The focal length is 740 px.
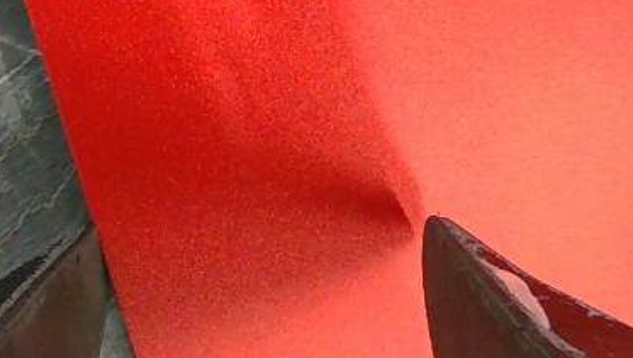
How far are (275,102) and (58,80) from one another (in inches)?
1.61

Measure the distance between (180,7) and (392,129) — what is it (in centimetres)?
4.8

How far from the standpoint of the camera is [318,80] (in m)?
0.141

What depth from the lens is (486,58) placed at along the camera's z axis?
14.7 cm

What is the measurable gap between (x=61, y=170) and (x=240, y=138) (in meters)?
0.035

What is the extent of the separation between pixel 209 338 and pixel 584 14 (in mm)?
102

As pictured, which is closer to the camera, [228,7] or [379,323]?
[228,7]

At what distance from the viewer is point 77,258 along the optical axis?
11.9 centimetres

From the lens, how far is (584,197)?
0.528 feet

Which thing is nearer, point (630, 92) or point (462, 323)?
point (462, 323)

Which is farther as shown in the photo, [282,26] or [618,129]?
[618,129]

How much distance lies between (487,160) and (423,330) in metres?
0.041

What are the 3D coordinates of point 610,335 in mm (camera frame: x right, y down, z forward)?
(35, 19, 90)

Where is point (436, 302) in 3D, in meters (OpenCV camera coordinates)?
(0.022, 0.023, 0.137)

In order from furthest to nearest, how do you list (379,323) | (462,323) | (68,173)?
(379,323)
(68,173)
(462,323)

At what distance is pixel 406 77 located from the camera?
14.4cm

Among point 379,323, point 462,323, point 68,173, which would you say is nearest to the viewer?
point 462,323

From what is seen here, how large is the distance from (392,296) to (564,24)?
66 mm

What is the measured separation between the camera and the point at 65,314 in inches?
4.40

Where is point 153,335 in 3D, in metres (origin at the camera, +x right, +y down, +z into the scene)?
(-0.034, 0.032, 0.153)

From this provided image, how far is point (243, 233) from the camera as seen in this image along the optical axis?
0.487ft

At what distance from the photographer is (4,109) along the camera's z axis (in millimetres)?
132

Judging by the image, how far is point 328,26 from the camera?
138 millimetres
